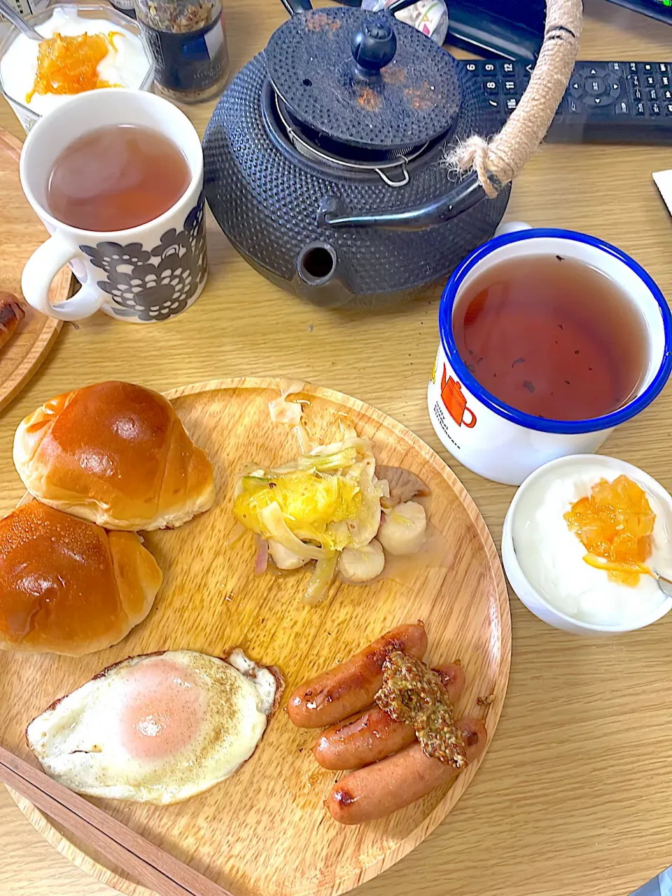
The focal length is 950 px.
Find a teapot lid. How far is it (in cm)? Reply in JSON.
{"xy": [363, 77], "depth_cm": 45.4}
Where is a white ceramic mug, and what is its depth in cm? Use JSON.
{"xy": [133, 253], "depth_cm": 46.7}
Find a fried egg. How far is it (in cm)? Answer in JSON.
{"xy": [157, 726], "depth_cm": 46.1}
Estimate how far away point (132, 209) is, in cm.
49.2
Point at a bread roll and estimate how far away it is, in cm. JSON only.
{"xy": [115, 458], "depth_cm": 45.8}
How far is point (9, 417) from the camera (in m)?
0.524
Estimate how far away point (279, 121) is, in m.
0.485
